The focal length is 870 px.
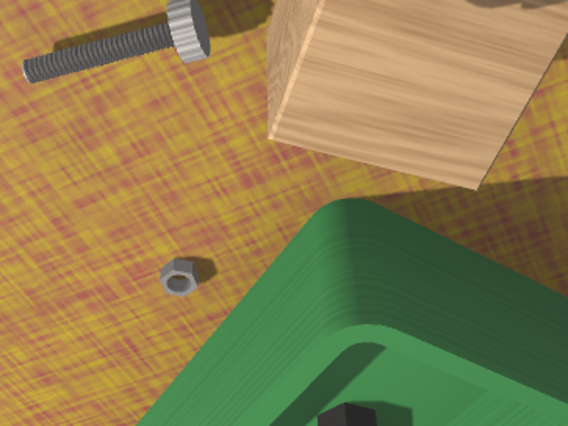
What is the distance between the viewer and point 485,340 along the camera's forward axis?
21.9 cm

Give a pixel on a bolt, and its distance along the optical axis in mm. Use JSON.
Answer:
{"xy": [130, 44], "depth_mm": 192}

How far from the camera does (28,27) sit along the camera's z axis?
0.653 feet

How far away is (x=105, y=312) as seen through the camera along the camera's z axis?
261 mm

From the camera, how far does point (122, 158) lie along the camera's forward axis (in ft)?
0.736

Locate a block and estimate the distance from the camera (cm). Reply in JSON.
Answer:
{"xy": [413, 21], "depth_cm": 15.1}

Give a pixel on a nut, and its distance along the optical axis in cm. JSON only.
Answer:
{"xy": [176, 284], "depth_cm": 25.1}

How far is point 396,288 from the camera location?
213mm

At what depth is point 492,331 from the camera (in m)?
0.224

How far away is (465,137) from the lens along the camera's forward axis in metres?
0.167

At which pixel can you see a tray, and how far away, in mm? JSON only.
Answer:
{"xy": [424, 415], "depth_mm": 292}
